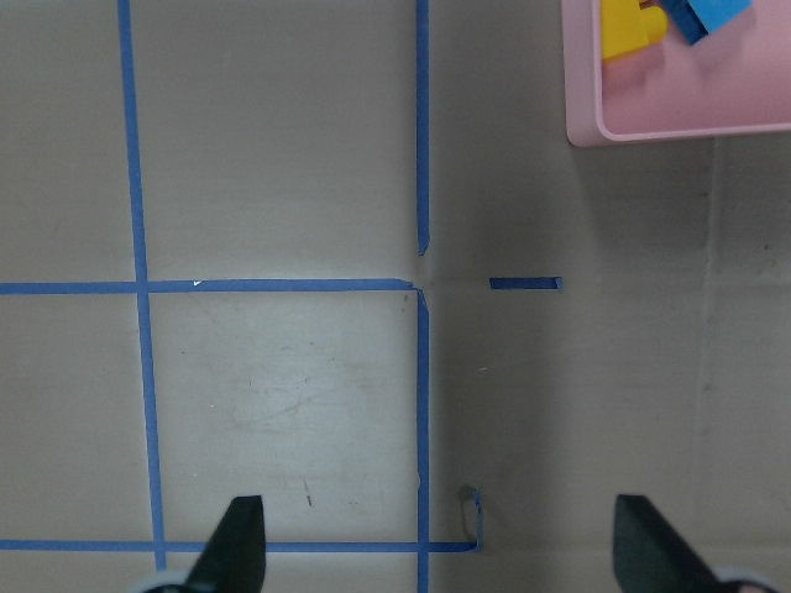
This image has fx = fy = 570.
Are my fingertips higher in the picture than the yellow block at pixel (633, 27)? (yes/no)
no

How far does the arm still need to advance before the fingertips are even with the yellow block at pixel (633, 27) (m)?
0.293 meters

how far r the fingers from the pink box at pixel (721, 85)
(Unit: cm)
44.9 centimeters

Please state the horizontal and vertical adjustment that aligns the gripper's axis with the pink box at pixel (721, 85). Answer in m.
0.244 meters to the right, 0.193 meters up

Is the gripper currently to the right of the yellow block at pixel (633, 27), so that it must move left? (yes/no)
no

